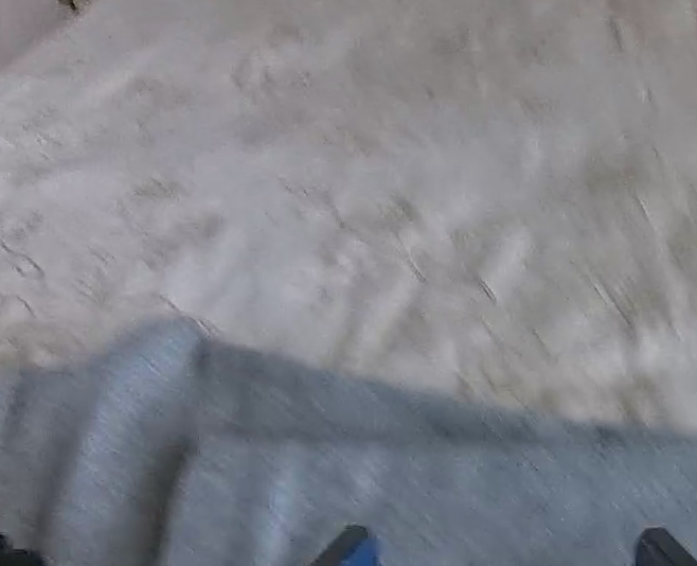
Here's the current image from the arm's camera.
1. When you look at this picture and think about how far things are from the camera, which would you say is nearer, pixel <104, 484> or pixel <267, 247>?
pixel <104, 484>
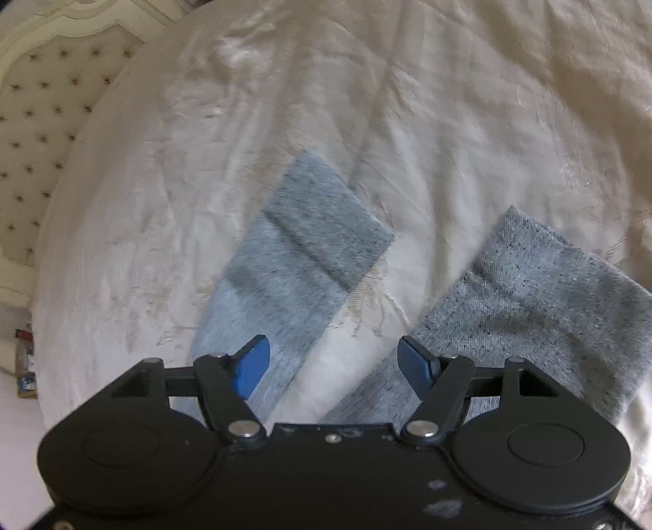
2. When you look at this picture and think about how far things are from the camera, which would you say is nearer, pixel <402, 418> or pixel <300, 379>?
pixel <402, 418>
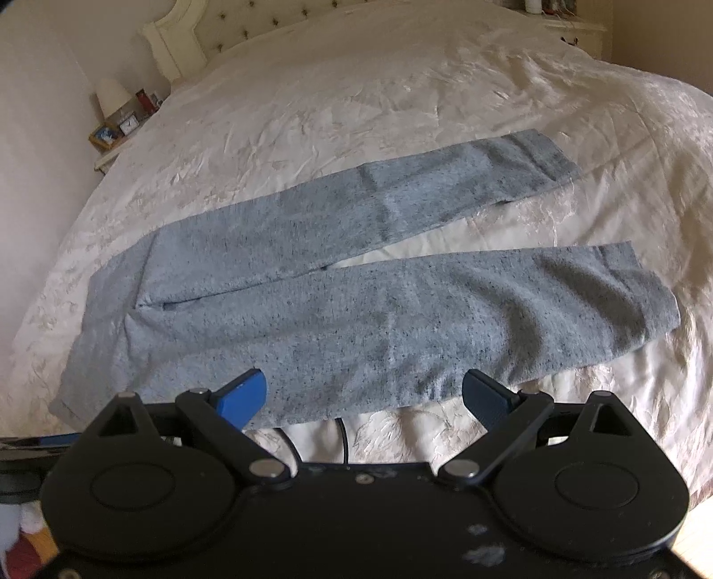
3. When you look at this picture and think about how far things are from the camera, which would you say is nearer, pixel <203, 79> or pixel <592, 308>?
pixel <592, 308>
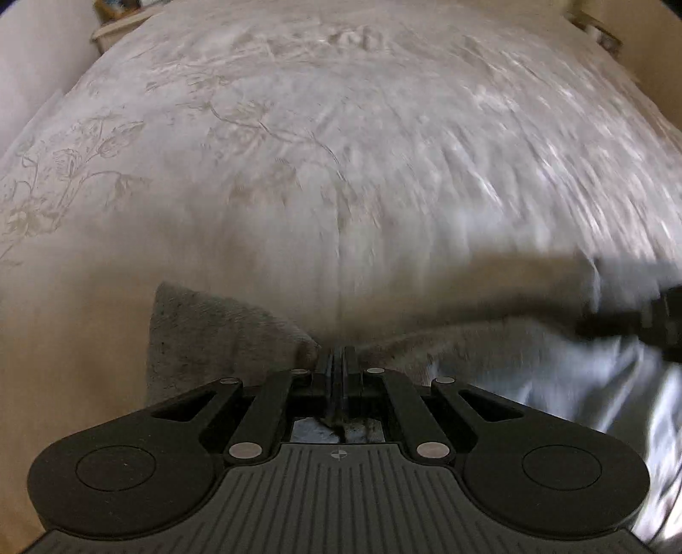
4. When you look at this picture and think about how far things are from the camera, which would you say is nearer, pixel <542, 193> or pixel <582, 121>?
pixel <542, 193>
